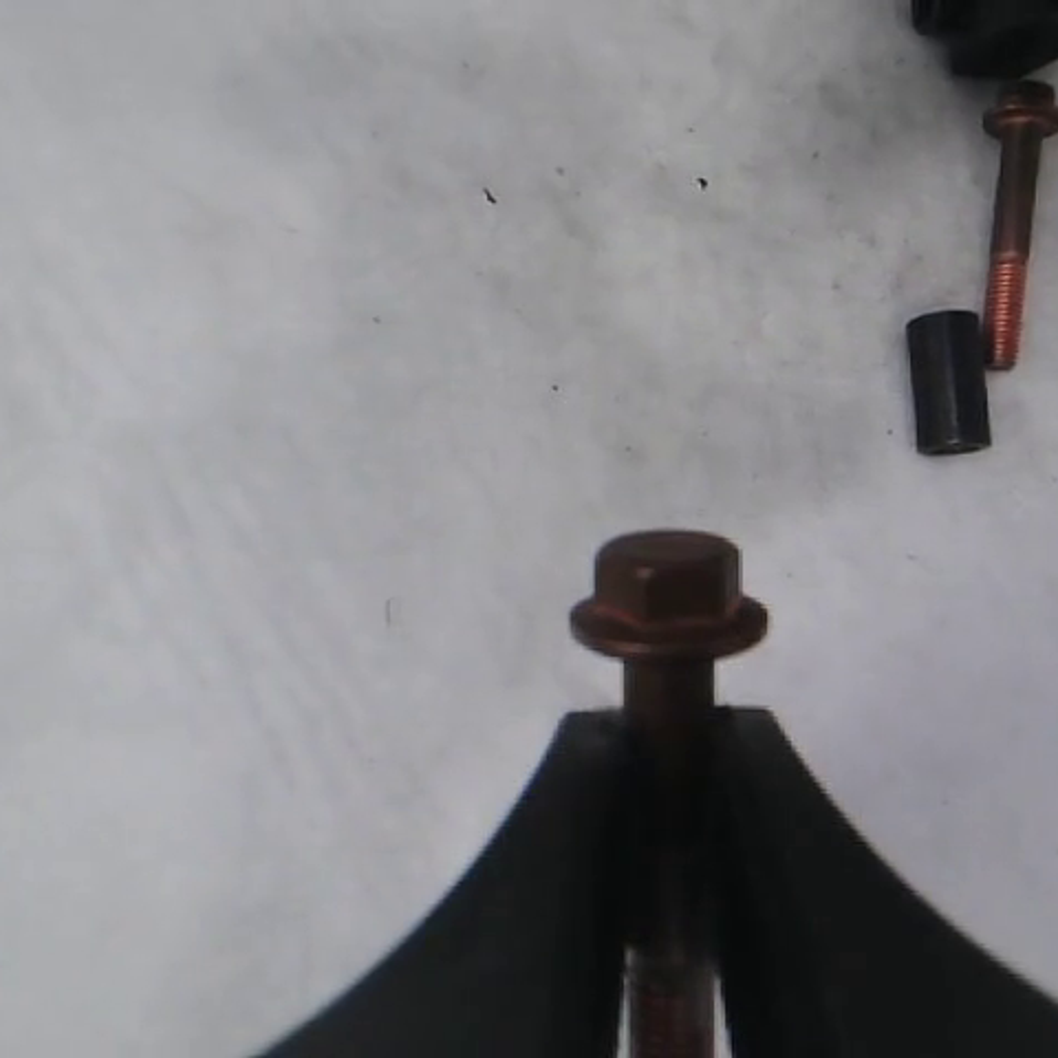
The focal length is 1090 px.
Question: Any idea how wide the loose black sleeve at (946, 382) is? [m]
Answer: Approximately 0.017 meters

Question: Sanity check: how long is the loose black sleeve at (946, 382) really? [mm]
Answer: Approximately 35 millimeters

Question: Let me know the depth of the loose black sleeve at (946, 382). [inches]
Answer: Approximately 10.4 inches

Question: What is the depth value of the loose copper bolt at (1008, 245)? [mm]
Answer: Approximately 279 millimeters

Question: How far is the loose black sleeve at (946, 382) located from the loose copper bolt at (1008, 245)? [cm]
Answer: Approximately 4.3 centimeters

